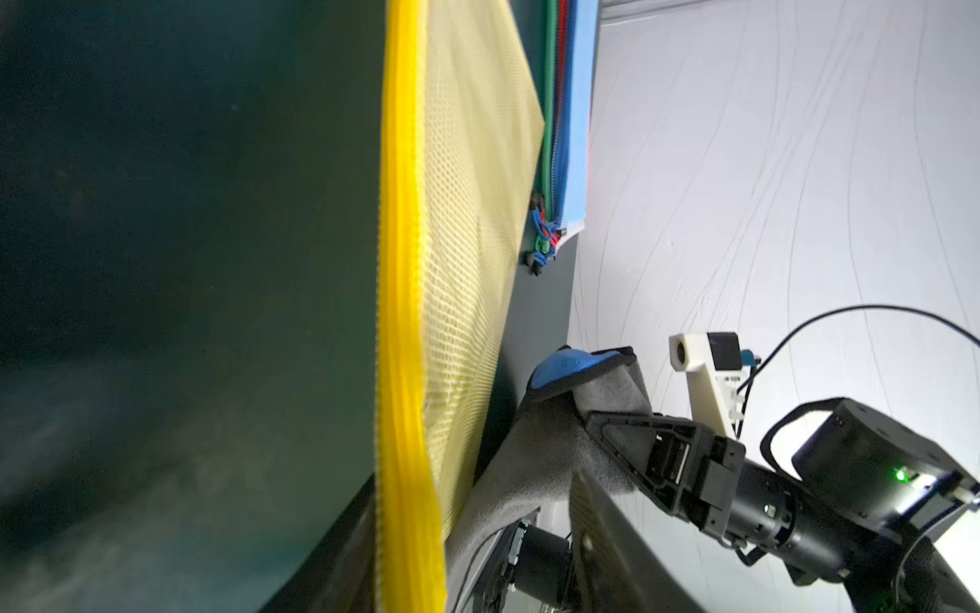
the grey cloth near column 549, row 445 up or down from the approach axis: down
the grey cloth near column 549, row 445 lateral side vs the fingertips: right
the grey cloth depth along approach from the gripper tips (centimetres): 13.9
